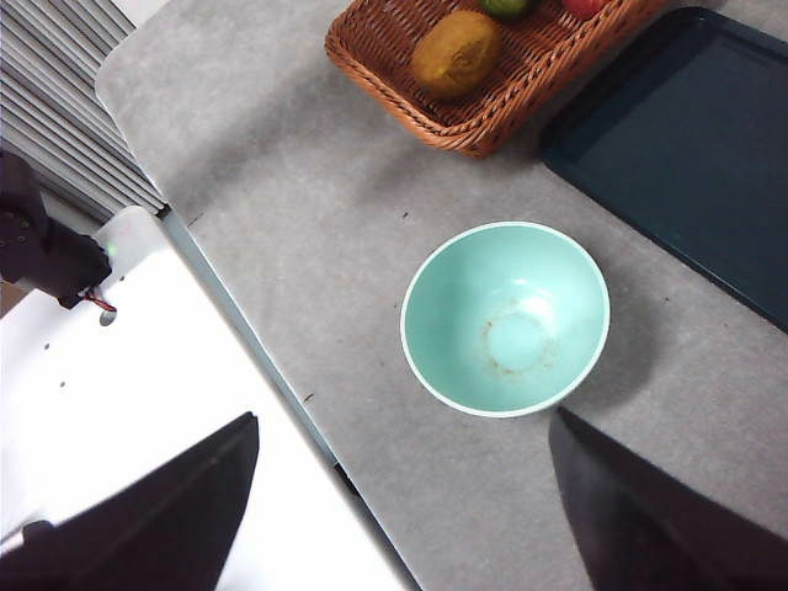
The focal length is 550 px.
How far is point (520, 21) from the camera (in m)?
0.454
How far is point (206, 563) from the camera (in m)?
0.097
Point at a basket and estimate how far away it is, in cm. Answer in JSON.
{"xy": [365, 37], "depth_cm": 47.5}
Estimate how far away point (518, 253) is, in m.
0.358
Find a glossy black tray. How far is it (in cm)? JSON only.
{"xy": [674, 138], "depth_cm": 37.9}
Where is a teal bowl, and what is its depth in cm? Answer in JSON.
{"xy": [505, 323], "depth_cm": 37.3}
